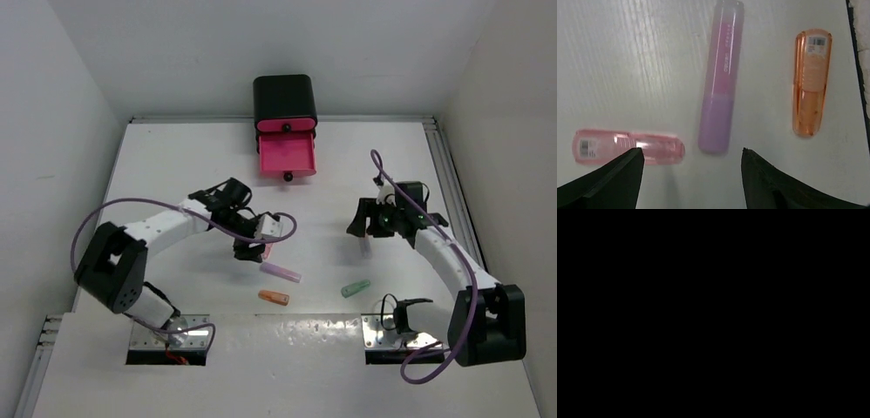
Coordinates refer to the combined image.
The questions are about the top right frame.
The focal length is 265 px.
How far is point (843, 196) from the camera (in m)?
0.227
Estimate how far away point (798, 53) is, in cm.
20.8
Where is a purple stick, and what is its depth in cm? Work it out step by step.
Position in the image: (721, 77)
Endpoints: (712, 153), (730, 0)
Size in pixels = sqrt((730 - 712)^2 + (153 - 0)^2) = 154 px
Real size: about 12.1 cm
Distance = focal length * real size / size in pixels = 265 * 12.1 / 154 = 20.8 cm
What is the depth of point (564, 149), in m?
0.213
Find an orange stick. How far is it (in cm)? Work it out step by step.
Position in the image: (812, 82)
Endpoints: (808, 137), (814, 29)
Size in pixels = sqrt((814 - 808)^2 + (137 - 29)^2) = 108 px
Real size: about 8.5 cm
Distance = focal length * real size / size in pixels = 265 * 8.5 / 108 = 20.9 cm
